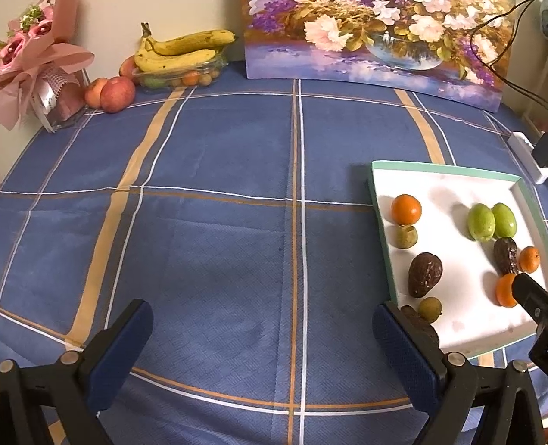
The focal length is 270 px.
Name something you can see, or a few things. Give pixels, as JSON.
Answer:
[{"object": "flower painting", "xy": [376, 6]}, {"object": "pink bouquet", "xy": [34, 58]}]

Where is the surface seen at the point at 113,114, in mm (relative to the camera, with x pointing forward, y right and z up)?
(412, -307, 211)

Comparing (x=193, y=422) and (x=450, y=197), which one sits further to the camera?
(x=450, y=197)

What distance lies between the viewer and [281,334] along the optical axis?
0.213 m

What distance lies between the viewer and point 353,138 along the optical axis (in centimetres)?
34.1

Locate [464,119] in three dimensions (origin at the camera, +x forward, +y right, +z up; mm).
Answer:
(384, 371, 196)

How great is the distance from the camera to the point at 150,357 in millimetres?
198

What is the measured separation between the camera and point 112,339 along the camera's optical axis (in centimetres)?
7.0

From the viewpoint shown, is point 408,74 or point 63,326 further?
point 408,74

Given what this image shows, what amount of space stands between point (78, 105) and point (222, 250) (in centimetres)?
48.8

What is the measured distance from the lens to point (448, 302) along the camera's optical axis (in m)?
0.217

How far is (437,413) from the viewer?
44 millimetres

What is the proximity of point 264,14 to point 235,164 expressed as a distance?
29.2 centimetres

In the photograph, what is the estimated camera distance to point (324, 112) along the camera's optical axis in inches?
14.73

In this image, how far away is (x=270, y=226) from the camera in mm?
271

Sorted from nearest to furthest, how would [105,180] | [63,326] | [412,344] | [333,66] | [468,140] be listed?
[412,344] < [63,326] < [105,180] < [468,140] < [333,66]

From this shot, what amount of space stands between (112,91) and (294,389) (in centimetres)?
53.1

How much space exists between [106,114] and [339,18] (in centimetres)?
47.4
